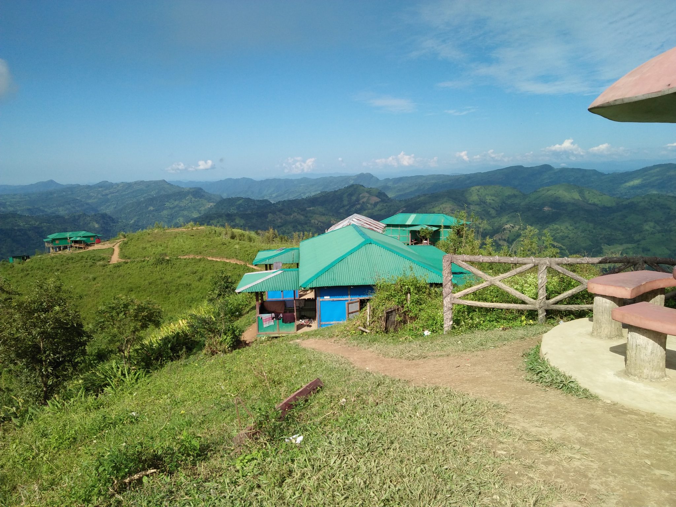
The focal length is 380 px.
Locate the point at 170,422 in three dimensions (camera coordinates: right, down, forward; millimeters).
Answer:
(-2638, 2669, 5973)

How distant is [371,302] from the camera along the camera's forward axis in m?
10.5

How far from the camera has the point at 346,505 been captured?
3.06m

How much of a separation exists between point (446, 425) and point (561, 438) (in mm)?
1091

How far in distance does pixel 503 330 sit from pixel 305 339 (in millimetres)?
5577

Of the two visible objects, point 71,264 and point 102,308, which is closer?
point 102,308

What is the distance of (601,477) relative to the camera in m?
3.05

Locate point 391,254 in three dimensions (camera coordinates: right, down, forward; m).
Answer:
(2.23, 0.03, 15.83)

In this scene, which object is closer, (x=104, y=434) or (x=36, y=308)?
(x=104, y=434)

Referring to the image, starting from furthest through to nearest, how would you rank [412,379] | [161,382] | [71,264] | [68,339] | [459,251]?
[71,264], [459,251], [68,339], [161,382], [412,379]

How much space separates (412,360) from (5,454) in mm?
7514

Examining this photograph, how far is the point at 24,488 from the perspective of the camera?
15.4ft

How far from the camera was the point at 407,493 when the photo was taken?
310 centimetres

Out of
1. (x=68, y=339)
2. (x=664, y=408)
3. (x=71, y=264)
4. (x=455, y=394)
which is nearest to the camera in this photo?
(x=664, y=408)

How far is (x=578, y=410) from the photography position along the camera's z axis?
4129mm

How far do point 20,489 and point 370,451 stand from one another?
4.29 m

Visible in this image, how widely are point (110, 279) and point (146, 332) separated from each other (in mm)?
17473

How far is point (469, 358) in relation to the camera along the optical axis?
260 inches

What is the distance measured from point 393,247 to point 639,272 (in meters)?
11.1

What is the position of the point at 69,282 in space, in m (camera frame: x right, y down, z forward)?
(-23.22, 2.47, 32.69)

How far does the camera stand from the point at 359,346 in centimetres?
899

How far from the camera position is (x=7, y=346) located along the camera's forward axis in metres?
10.9

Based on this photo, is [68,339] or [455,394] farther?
[68,339]
